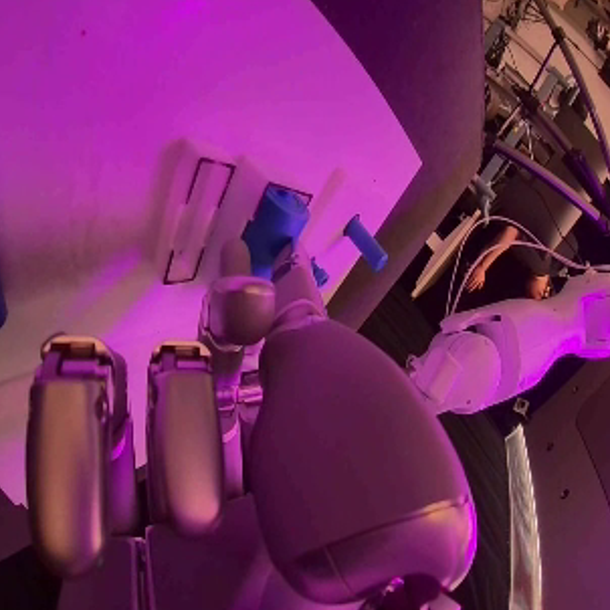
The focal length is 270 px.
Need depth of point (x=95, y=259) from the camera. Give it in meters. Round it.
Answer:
0.10
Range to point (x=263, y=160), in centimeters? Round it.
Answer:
14
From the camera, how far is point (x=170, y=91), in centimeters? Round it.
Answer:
8
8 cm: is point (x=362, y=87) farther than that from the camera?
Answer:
yes
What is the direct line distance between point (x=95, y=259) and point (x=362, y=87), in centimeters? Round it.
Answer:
17
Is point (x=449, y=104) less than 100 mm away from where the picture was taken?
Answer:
no
